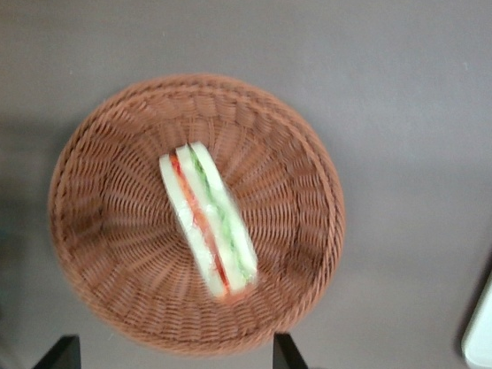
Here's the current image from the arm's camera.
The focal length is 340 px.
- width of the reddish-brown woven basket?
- My estimate is 28.5 centimetres.
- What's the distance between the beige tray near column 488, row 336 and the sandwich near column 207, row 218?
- 39.2 centimetres
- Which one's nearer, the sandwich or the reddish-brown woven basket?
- The sandwich is in front.
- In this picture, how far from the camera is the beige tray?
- The depth is 42.0 centimetres.
